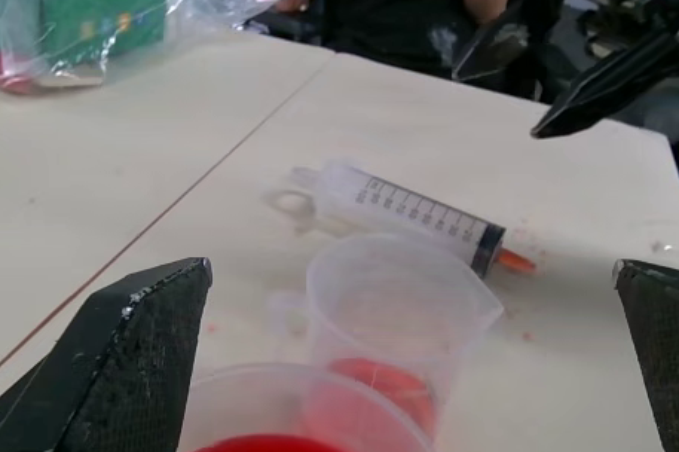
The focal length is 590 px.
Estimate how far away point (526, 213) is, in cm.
45.1
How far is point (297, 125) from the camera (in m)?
0.512
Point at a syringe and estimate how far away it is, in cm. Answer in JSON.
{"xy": [351, 195], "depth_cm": 38.4}
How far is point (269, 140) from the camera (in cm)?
48.0
